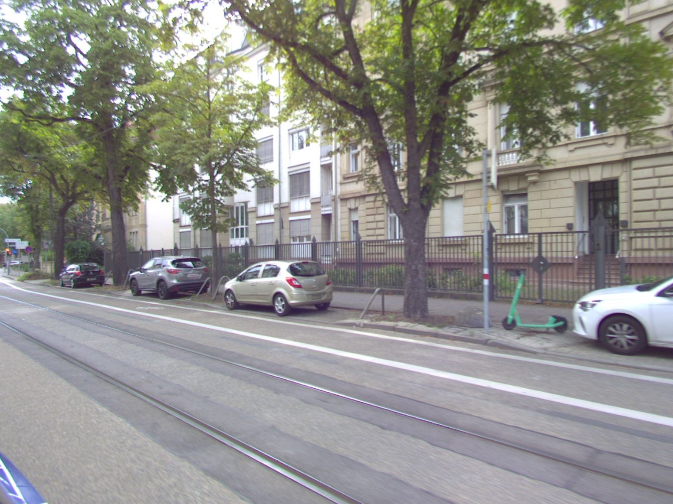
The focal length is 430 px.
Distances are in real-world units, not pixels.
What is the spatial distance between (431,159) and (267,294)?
5.59 m

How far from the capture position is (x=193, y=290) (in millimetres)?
17015

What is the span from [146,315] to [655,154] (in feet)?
55.7

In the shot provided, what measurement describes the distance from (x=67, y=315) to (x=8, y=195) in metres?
33.0

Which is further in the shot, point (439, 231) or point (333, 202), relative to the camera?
point (333, 202)

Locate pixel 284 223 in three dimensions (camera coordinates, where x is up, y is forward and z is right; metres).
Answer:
(1.84, 28.93, -3.44)

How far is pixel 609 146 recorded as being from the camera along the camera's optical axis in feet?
51.4

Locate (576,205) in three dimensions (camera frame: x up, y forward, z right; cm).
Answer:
(176, 1659, 932)

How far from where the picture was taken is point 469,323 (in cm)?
860

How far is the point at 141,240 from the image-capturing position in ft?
151

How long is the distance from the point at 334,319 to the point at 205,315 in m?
3.79

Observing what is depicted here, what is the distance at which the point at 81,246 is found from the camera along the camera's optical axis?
41.5m

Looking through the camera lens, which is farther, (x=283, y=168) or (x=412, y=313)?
(x=283, y=168)

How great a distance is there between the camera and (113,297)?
1900 cm

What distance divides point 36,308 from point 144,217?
34211 mm

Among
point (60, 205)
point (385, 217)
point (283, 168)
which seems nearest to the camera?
point (385, 217)

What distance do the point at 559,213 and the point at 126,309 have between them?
52.2ft

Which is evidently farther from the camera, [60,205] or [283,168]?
[60,205]

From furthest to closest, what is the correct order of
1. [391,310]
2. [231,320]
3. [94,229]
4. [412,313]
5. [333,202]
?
[94,229] → [333,202] → [391,310] → [231,320] → [412,313]

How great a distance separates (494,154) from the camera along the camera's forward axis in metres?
8.17

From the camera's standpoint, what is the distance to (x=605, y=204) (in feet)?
57.1

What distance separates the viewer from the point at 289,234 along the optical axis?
1129 inches

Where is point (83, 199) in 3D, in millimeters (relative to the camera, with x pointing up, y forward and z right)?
(3956, 33808, -19434)
